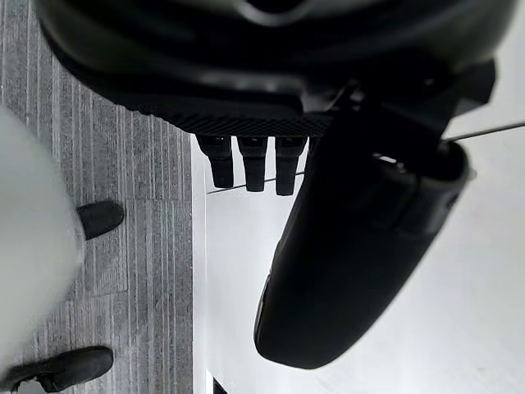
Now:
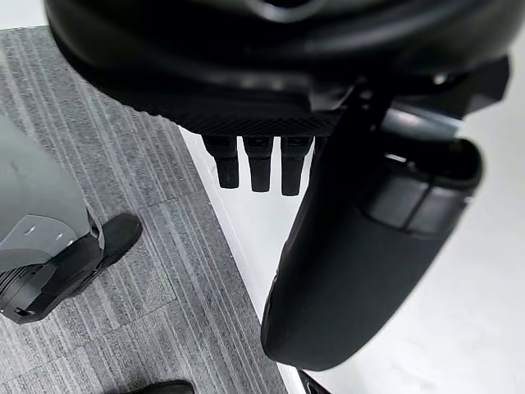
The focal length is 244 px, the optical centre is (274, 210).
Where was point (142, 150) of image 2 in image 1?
[150, 149]
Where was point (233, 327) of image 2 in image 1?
[167, 332]
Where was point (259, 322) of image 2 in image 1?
[192, 333]
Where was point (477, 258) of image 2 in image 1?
[371, 344]
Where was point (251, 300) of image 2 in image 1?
[193, 312]
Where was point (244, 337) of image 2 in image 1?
[174, 344]
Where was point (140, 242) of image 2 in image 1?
[115, 229]
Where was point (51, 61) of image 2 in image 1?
hidden
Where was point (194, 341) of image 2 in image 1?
[128, 334]
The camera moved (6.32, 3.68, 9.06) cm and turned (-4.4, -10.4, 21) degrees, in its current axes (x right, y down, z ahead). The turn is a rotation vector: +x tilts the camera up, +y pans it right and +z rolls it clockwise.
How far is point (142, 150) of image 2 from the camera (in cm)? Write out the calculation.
Match in image 1: (150, 149)
Lens distortion: small
Corrected for the turn = (150, 149) rotated by (4.4, 10.4, -21) degrees = (184, 173)
Shift in x = 184 - 142 = 42 px
Pixels from centre = 184 - 274 = -90 px
Depth = (focal length · move right - pixels from centre · move ahead) / shift = (244 · 6.32 - (-90) · 9.06) / 42 = (1542.08 - (-815.4)) / 42 = 2357.48 / 42 = 56.1 cm
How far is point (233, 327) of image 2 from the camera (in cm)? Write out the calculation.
Match in image 1: (167, 332)
Lens distortion: small
Corrected for the turn = (167, 332) rotated by (4.4, 10.4, -21) degrees = (261, 325)
Shift in x = 261 - 233 = 28 px
Pixels from centre = 261 - 274 = -13 px
Depth = (focal length · move right - pixels from centre · move ahead) / shift = (244 · 6.32 - (-13) · 9.06) / 28 = (1542.08 - (-117.78)) / 28 = 1659.86 / 28 = 59.3 cm
